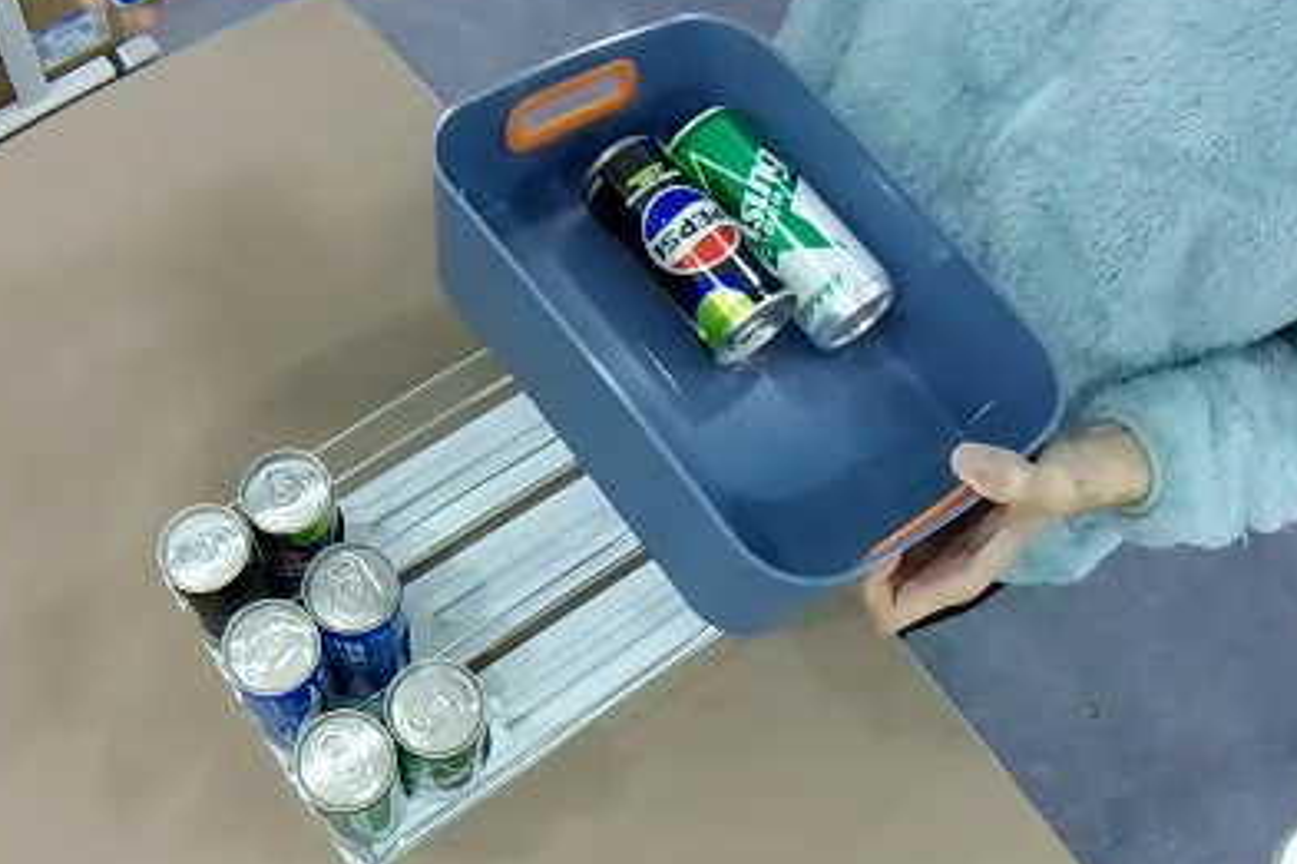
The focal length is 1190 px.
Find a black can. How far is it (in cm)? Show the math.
Pixel: (650, 203)
Opposite edges: (653, 275), (726, 213)
Size in pixels = sqrt((726 - 653)**2 + (275 - 213)**2) = 96 px
Physical size ~ 4.6 cm
Depth = focal length * physical size / size in pixels = 1190 * 4.6 / 96 = 57.0 cm
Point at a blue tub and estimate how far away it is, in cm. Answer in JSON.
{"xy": [765, 478], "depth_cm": 56.6}
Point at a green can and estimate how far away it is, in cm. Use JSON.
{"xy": [802, 243], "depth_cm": 55.7}
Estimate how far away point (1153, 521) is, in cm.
56.4
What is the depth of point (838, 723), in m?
0.769
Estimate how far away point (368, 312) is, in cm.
82.8
